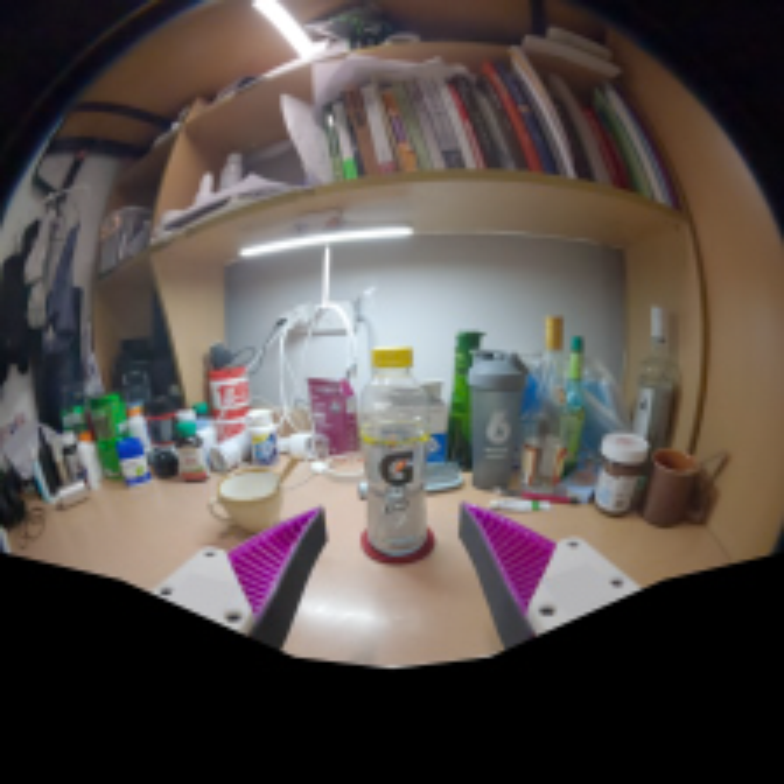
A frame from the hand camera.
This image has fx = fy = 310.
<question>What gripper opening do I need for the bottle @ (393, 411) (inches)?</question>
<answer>approximately 2.3 in</answer>
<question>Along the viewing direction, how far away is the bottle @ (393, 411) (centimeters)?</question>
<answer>approximately 26.3 cm</answer>
